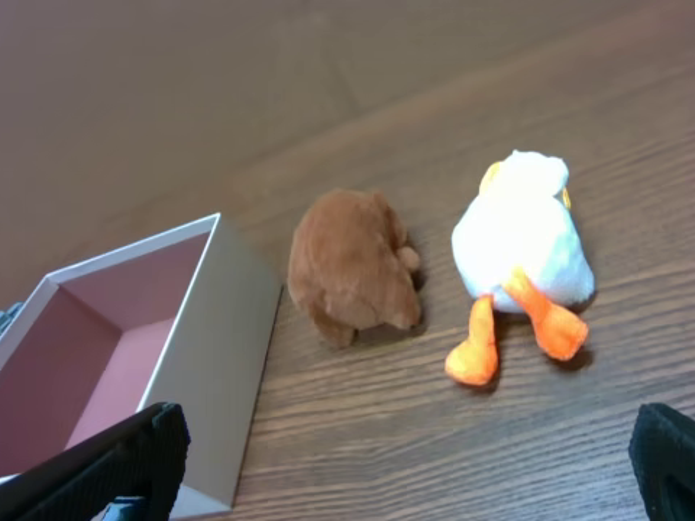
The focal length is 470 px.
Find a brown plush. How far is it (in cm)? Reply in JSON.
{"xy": [358, 282], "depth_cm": 29.4}
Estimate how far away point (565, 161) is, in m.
0.39
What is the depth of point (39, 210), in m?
0.69
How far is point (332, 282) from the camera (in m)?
0.29
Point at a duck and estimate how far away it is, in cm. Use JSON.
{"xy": [523, 248], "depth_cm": 26.7}
